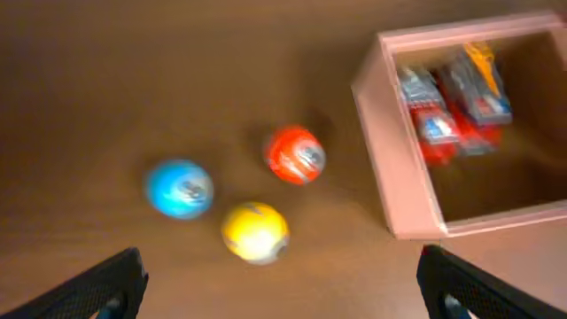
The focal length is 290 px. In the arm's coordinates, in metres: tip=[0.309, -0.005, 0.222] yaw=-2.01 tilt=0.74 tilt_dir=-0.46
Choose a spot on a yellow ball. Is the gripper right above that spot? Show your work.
Yellow ball: pixel (254, 232)
Where the gripper would land: (278, 250)
Error right in the picture ≈ -0.022 m
Error up in the picture ≈ 0.017 m
Picture right, in the arm's axes = (cos(yaw), sin(yaw)) = (cos(-2.01), sin(-2.01)) = (-0.425, -0.905)
Picture up, in the arm's axes = (-sin(yaw), cos(yaw)) = (0.905, -0.425)
Move = error right × picture right + error up × picture up = -0.022 × (-0.425, -0.905) + 0.017 × (0.905, -0.425) = (0.025, 0.013) m
New position = tip + move = (0.309, -0.005) + (0.025, 0.013) = (0.334, 0.008) m
Distance to move = √(0.025² + 0.013²) = 0.028 m
Lined up (within 0.02 m)? 0.028 ≥ 0.02, so no
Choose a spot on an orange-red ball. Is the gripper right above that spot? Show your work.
Orange-red ball: pixel (294, 154)
Where the gripper would land: (278, 250)
Error right in the picture ≈ 0.015 m
Error up in the picture ≈ 0.095 m
Picture right, in the arm's axes = (cos(yaw), sin(yaw)) = (cos(-2.01), sin(-2.01)) = (-0.425, -0.905)
Picture up, in the arm's axes = (-sin(yaw), cos(yaw)) = (0.905, -0.425)
Move = error right × picture right + error up × picture up = 0.015 × (-0.425, -0.905) + 0.095 × (0.905, -0.425) = (0.080, -0.054) m
New position = tip + move = (0.309, -0.005) + (0.080, -0.054) = (0.389, -0.059) m
Distance to move = √(0.080² + (-0.054)²) = 0.097 m
Lined up (within 0.02 m)? 0.097 ≥ 0.02, so no
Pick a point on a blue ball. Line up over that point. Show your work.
Blue ball: pixel (178, 188)
Where the gripper would land: (278, 250)
Error right in the picture ≈ -0.098 m
Error up in the picture ≈ 0.059 m
Picture right, in the arm's axes = (cos(yaw), sin(yaw)) = (cos(-2.01), sin(-2.01)) = (-0.425, -0.905)
Picture up, in the arm's axes = (-sin(yaw), cos(yaw)) = (0.905, -0.425)
Move = error right × picture right + error up × picture up = -0.098 × (-0.425, -0.905) + 0.059 × (0.905, -0.425) = (0.095, 0.064) m
New position = tip + move = (0.309, -0.005) + (0.095, 0.064) = (0.404, 0.059) m
Distance to move = √(0.095² + 0.064²) = 0.115 m
Lined up already (within 0.02 m)? 0.115 ≥ 0.02, so no
